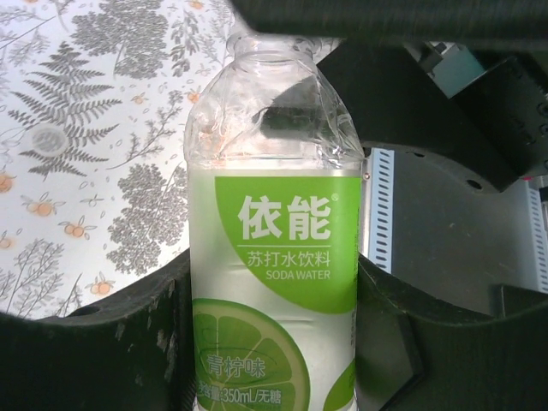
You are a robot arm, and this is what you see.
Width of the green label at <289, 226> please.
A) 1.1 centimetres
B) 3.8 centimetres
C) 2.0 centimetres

B)

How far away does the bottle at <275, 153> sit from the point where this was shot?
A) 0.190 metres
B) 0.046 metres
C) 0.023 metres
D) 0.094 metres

D)

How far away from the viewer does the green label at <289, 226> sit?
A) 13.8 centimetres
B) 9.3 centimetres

B)

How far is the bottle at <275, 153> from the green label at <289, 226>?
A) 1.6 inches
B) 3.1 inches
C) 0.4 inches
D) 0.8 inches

D)

